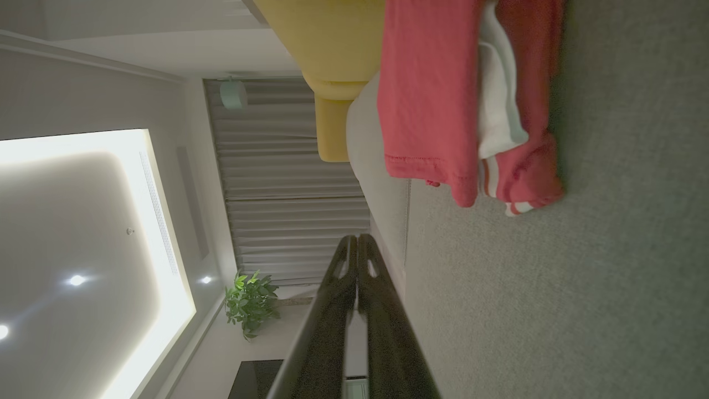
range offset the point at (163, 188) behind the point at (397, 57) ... 9.0 ft
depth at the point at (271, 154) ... 12.1 ft
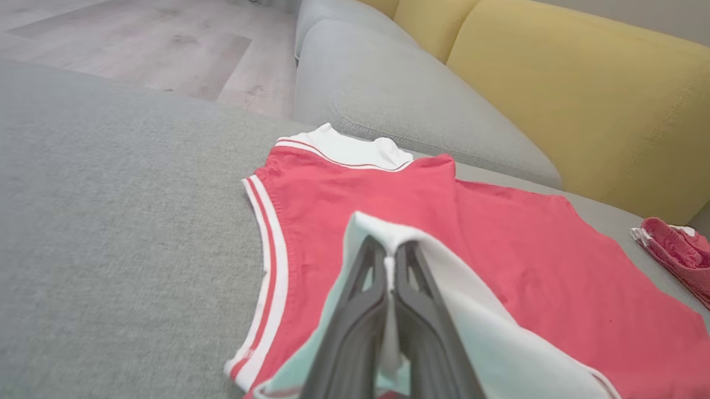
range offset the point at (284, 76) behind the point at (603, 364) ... 5.2 ft
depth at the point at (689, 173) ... 2.3 ft
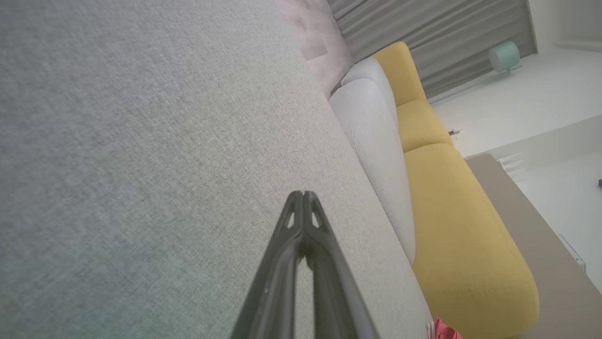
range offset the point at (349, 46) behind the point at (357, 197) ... 9.6 ft
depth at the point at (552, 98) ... 5.9 ft
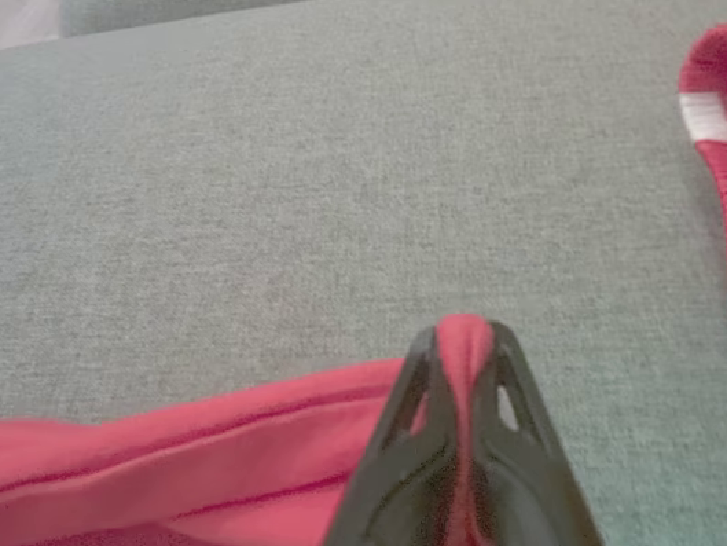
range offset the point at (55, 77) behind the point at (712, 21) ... 0.2 ft
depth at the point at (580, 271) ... 0.6 ft
